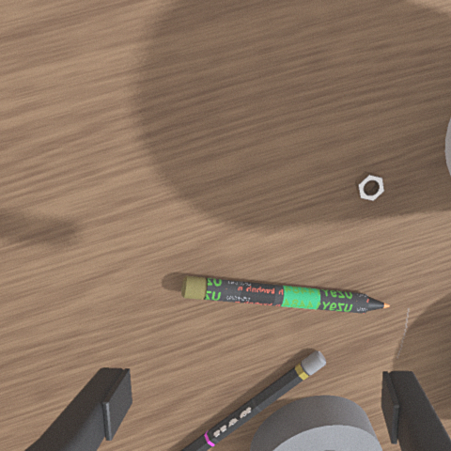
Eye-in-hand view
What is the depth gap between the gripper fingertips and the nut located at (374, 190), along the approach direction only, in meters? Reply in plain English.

The fingertips would draw even with the nut located at (374, 190) after a forward move of 0.083 m.

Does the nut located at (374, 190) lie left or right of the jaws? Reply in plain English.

For alignment with the nut located at (374, 190), the direction of travel is right.

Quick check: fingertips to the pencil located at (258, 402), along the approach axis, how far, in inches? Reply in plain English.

Along where the gripper points, the separation between its tips and the pencil located at (258, 402) is 3.5 in.

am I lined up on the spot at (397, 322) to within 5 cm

No.

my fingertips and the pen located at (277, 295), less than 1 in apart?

No.

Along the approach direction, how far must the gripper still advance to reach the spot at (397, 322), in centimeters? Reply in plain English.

The gripper's remaining advance to be level with the spot at (397, 322) is 10.4 cm.

